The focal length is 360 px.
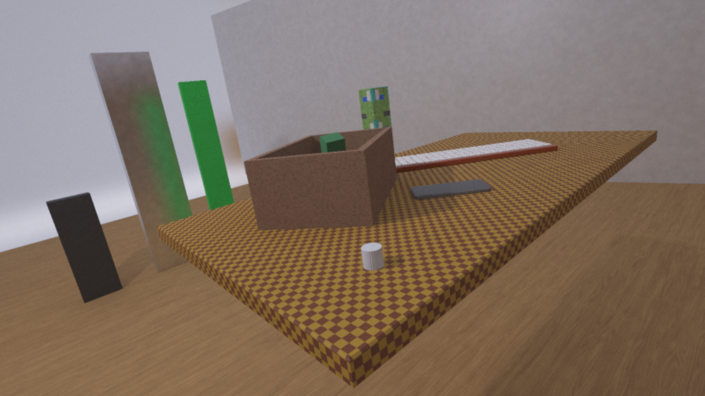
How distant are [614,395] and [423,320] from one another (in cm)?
131.1

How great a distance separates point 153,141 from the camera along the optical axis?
2.563m

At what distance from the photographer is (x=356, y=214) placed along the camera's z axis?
564 mm

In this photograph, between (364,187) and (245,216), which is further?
(245,216)

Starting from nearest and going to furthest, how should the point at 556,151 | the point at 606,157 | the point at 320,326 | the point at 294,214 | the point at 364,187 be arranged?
the point at 320,326 < the point at 364,187 < the point at 294,214 < the point at 606,157 < the point at 556,151

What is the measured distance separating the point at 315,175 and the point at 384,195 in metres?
0.162

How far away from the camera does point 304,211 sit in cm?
58.4

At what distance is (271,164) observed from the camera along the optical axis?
1.878 feet

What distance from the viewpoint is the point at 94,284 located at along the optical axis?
239.1 cm

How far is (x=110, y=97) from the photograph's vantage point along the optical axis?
2367 mm

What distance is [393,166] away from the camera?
80.2 centimetres

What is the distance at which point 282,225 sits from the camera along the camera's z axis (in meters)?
0.602

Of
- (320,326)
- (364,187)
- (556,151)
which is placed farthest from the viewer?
(556,151)

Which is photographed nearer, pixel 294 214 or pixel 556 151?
pixel 294 214

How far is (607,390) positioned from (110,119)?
2974mm

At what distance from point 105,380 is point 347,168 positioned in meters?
1.767

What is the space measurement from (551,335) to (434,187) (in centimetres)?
123.3

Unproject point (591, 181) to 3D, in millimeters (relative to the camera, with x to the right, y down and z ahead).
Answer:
(427, -29, 646)

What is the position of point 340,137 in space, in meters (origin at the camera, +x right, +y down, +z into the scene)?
(-0.024, -0.116, 0.697)

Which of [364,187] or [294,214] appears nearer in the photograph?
[364,187]

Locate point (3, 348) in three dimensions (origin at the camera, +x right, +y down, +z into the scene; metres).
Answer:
(-1.916, 0.827, 1.984)

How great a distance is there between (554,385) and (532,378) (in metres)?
0.071

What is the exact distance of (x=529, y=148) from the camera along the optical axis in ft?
2.970
